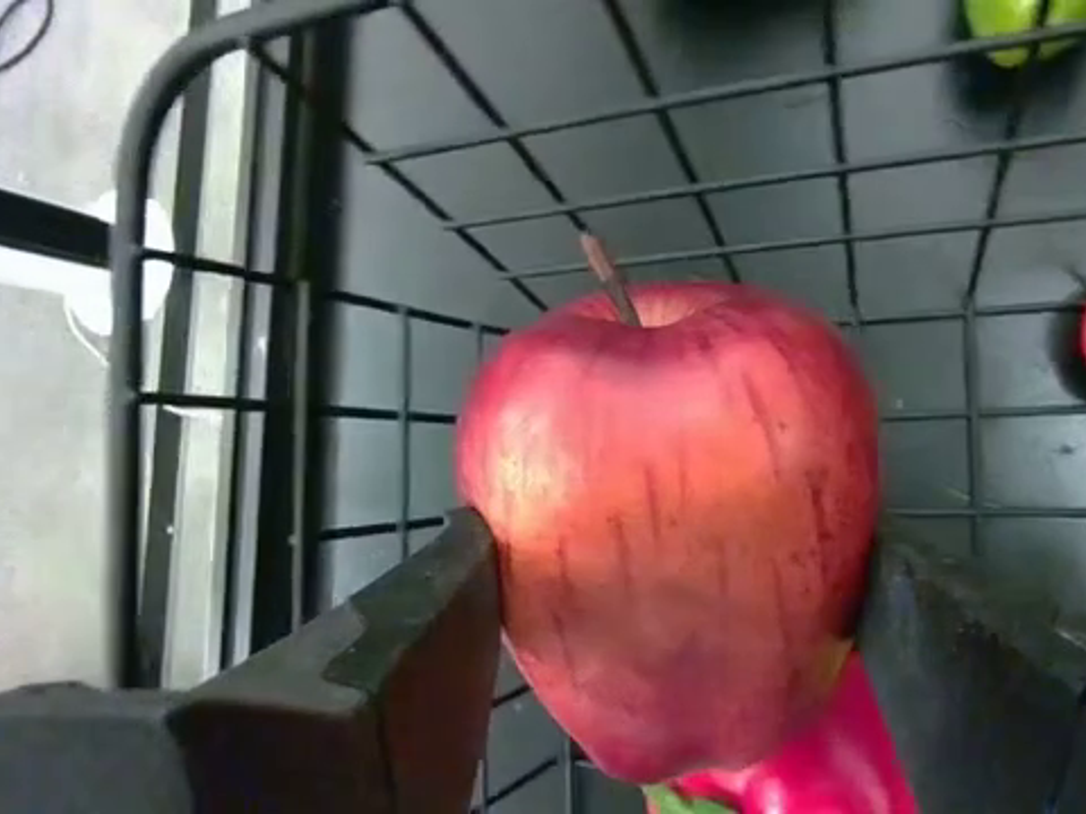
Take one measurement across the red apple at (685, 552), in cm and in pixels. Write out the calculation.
Physical size ≈ 7.0 cm
Endpoints: (636, 288), (725, 768)
Size in pixels = √((725 − 636)² + (768 − 288)²) = 488 px
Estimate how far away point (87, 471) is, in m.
1.57
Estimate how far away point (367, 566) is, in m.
0.24
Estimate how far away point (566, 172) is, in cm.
22.6
